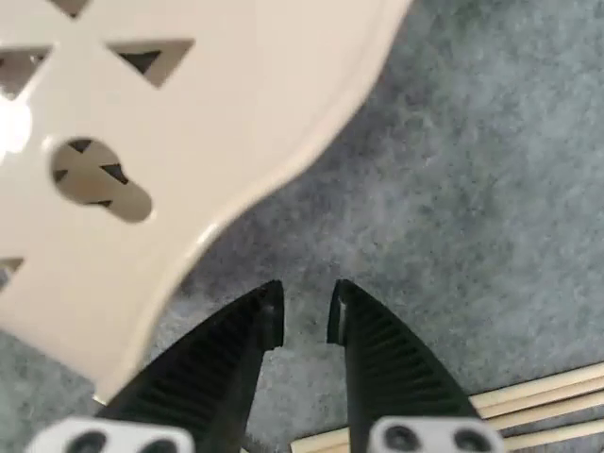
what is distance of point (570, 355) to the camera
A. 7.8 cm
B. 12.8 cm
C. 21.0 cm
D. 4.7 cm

C

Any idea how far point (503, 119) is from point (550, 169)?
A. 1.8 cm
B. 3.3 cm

B

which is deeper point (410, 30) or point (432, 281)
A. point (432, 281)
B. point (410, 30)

A

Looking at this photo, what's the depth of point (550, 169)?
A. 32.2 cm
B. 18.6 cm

B

